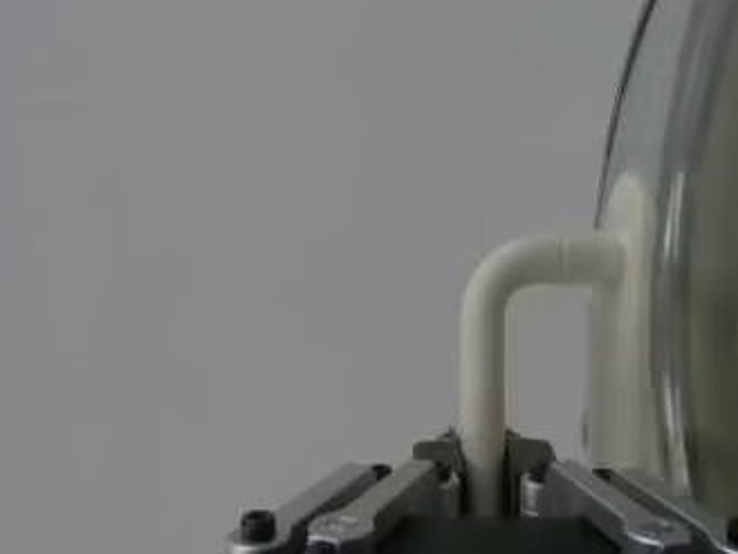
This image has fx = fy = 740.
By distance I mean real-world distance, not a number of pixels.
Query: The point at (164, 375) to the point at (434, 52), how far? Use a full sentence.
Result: Measured point to point, the point at (164, 375) and the point at (434, 52) are 29.4 centimetres apart.
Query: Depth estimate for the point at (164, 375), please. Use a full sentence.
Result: The camera is separated from the point at (164, 375) by 53.5 centimetres.
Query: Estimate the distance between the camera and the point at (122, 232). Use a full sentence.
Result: The depth of the point at (122, 232) is 53.4 centimetres.
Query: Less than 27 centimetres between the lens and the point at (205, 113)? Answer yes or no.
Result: no
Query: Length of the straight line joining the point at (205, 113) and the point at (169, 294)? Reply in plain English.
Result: Straight-line distance, the point at (205, 113) to the point at (169, 294): 12.9 centimetres.
